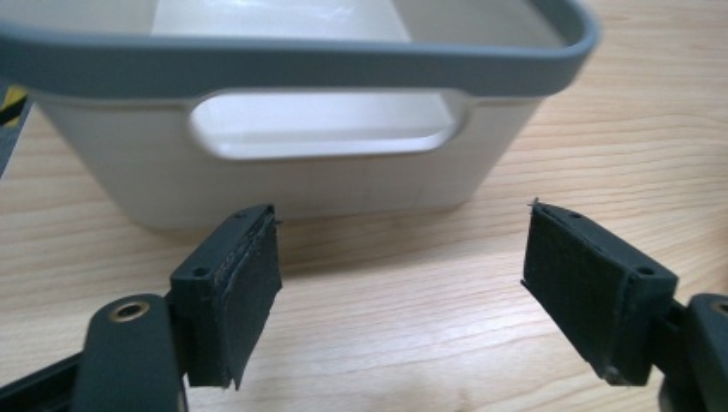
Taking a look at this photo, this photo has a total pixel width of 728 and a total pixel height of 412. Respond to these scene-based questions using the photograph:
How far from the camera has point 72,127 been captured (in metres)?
0.10

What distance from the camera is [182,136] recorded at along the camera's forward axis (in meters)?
0.11

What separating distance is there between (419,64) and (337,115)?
0.13 metres

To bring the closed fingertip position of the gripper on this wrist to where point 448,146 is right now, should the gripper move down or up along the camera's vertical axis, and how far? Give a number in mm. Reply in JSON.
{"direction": "up", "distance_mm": 30}

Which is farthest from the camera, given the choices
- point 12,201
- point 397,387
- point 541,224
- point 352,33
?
point 352,33

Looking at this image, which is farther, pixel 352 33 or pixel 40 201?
pixel 352 33

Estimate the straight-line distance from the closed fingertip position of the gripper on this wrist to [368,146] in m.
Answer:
0.04

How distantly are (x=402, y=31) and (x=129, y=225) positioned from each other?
23.4 centimetres

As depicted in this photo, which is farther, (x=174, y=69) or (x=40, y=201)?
(x=40, y=201)

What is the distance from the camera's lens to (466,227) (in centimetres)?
18.7

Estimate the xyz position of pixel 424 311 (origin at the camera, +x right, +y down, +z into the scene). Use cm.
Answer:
(2.5, 4.4, 15.6)

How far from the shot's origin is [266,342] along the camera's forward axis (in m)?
0.14

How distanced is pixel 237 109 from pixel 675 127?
0.31 m

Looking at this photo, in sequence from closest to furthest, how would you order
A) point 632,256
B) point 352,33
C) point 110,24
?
point 632,256 < point 110,24 < point 352,33

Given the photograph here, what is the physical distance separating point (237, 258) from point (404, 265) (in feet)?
0.34

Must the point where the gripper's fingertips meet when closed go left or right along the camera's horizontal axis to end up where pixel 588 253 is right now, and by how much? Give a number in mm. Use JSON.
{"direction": "right", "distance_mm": 37}

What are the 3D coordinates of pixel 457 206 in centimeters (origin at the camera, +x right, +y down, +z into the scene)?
(4.8, 0.0, 19.4)

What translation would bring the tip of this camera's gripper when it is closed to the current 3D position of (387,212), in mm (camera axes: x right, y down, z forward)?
(2, -5, 71)

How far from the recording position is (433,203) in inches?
7.17

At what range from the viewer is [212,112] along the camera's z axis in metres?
0.21

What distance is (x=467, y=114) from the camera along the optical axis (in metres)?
0.13

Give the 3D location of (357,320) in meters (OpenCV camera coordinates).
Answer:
(-0.003, 0.046, 0.149)

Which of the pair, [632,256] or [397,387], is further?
[397,387]

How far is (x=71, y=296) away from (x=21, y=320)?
0.050 ft

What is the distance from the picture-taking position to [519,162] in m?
0.22

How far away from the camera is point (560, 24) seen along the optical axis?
14.4 cm

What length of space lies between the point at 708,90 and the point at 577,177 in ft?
0.69
